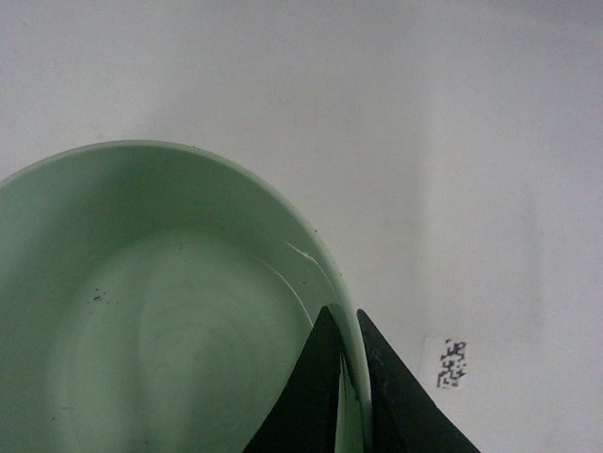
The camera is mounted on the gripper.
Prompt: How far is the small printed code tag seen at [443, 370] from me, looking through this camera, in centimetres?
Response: 14.2 centimetres

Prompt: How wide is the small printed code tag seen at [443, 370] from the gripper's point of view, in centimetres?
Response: 1.8 centimetres

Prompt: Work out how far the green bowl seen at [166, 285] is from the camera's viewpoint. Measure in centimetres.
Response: 12.5 centimetres

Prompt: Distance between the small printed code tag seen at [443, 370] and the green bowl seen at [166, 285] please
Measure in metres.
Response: 0.105 metres

